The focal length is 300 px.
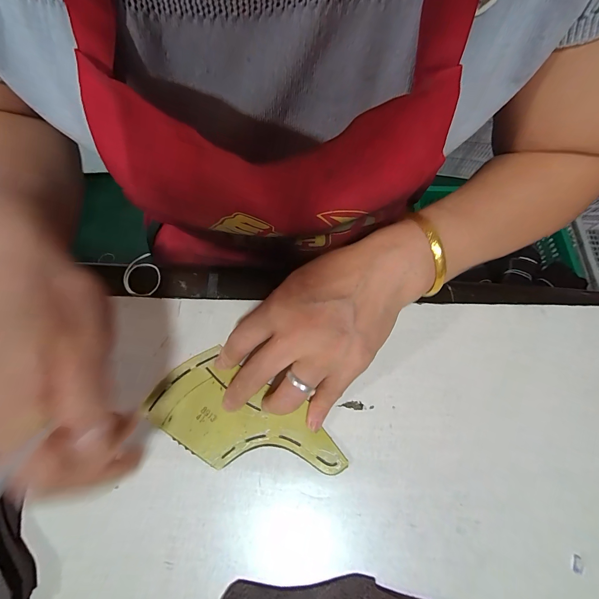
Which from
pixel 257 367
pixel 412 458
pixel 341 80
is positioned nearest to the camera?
pixel 341 80

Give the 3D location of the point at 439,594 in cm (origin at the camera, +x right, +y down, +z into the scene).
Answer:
(9.3, 19.5, 19.7)

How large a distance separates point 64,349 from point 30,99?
0.559 ft

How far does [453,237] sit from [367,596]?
0.800ft

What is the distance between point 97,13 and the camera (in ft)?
0.428

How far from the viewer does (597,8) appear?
5.83 inches

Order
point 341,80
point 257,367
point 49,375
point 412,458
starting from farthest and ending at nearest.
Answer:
point 412,458
point 257,367
point 341,80
point 49,375

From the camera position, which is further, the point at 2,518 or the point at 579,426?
the point at 579,426

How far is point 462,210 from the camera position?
0.209m

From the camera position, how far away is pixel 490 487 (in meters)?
0.219

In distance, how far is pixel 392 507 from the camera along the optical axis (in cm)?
21.4

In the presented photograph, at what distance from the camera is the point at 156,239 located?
14.31 inches

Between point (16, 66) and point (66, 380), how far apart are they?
0.186 metres

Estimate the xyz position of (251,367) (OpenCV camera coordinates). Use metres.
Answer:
(-0.031, 0.044, 0.193)

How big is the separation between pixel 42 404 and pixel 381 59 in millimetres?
223

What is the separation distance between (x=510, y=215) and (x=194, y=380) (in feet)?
0.867

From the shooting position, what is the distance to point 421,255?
0.657 ft

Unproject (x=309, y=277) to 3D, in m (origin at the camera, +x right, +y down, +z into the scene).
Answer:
(0.007, -0.015, 0.201)

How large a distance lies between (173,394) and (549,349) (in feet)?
1.021

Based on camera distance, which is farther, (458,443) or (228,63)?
(458,443)

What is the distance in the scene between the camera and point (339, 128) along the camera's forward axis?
168 millimetres

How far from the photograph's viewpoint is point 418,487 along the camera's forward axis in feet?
0.714
